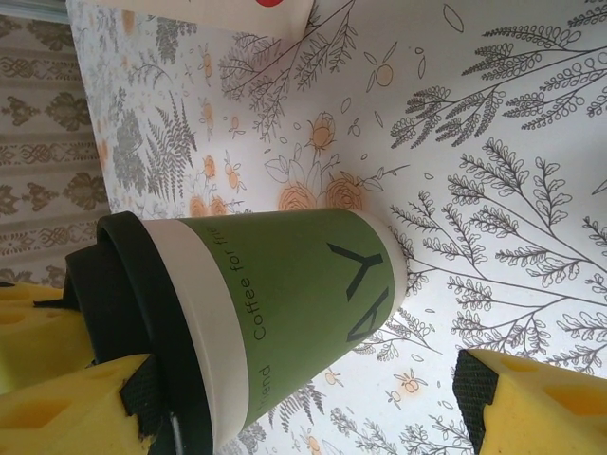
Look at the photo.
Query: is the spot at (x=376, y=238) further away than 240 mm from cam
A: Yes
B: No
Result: B: No
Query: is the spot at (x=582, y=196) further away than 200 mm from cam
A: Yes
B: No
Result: B: No
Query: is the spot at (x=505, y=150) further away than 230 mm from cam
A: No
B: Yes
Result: A: No
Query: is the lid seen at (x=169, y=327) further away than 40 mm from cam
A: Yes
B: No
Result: A: Yes
